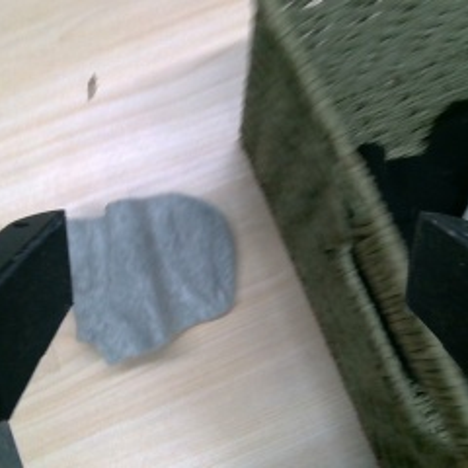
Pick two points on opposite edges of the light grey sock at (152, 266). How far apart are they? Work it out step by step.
Physical size ≈ 8.4 cm
Opposite edges: (145, 199), (162, 346)
Size in the image = √((162 - 145)² + (346 - 199)²) = 148 px
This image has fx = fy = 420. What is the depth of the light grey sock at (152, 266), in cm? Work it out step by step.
Depth = focal length · physical size / size in the image = 420 · 8.4 / 148 = 23.8 cm
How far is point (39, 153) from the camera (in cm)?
25.9
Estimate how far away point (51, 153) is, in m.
0.259
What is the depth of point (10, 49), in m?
0.270
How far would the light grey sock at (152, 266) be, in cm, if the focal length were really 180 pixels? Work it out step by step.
Depth = focal length · physical size / size in the image = 180 · 8.4 / 148 = 10.2 cm
